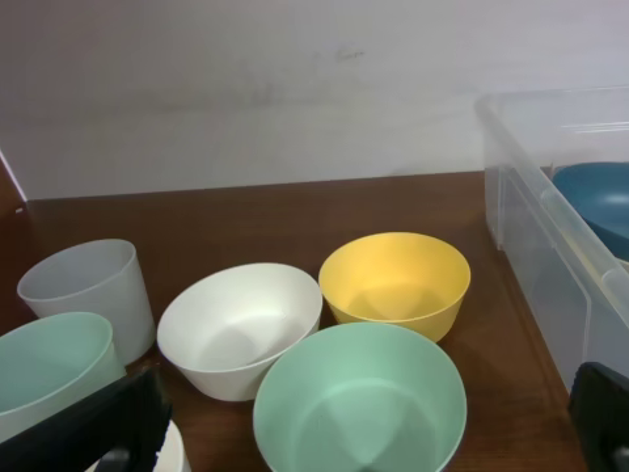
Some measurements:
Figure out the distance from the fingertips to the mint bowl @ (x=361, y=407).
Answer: 0.203 m
